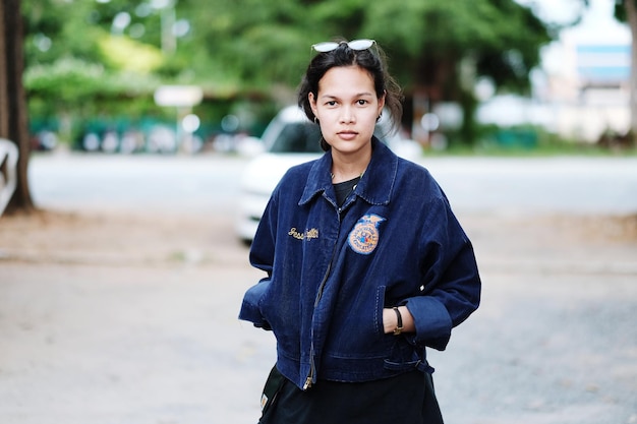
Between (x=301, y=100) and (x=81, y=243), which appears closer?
(x=301, y=100)

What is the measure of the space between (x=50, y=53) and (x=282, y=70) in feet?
53.9

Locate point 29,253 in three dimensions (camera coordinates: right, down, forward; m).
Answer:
(-3.30, 0.48, 9.80)

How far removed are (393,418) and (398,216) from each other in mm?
549

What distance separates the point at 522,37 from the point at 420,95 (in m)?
5.23

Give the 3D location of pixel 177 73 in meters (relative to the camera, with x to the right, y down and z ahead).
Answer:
(-8.23, -8.08, 50.16)

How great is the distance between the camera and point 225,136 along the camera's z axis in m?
40.8

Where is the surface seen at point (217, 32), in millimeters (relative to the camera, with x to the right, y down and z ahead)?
(-4505, -8013, 38219)

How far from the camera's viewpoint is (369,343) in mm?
2250

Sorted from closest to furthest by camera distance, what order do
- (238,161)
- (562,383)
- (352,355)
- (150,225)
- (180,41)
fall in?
1. (352,355)
2. (562,383)
3. (150,225)
4. (238,161)
5. (180,41)

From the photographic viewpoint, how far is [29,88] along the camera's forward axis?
3828cm

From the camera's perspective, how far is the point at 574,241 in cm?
1147

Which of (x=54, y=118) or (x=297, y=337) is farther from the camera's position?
(x=54, y=118)

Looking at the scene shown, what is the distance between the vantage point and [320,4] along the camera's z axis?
36750 mm

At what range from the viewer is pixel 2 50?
12.7 meters

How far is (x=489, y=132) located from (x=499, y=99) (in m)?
8.57

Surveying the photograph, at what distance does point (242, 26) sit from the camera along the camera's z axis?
37781 mm

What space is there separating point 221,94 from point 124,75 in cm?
458

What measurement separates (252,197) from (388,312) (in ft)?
27.1

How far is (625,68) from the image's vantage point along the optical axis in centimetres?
6212

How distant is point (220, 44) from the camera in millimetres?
38875

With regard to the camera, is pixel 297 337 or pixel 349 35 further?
pixel 349 35

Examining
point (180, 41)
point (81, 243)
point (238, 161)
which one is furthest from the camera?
point (180, 41)
